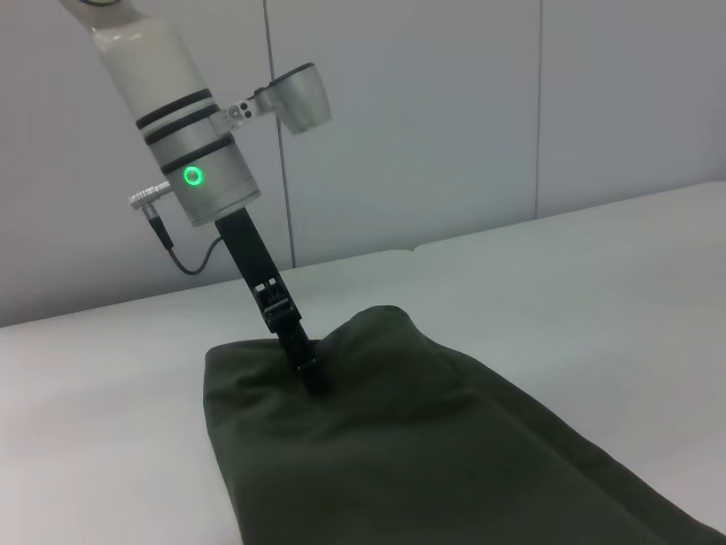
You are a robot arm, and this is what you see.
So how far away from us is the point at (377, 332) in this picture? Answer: The camera is 64.0 centimeters from the point at (377, 332).
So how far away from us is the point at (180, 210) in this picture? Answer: The camera is 83.6 centimeters from the point at (180, 210).
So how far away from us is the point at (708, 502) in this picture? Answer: The camera is 41.2 centimeters from the point at (708, 502).
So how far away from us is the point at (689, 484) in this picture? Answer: The camera is 42.9 centimeters from the point at (689, 484).
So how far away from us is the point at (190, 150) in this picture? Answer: The camera is 46.5 centimeters from the point at (190, 150).
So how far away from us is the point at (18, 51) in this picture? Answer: The camera is 72.7 centimeters from the point at (18, 51).
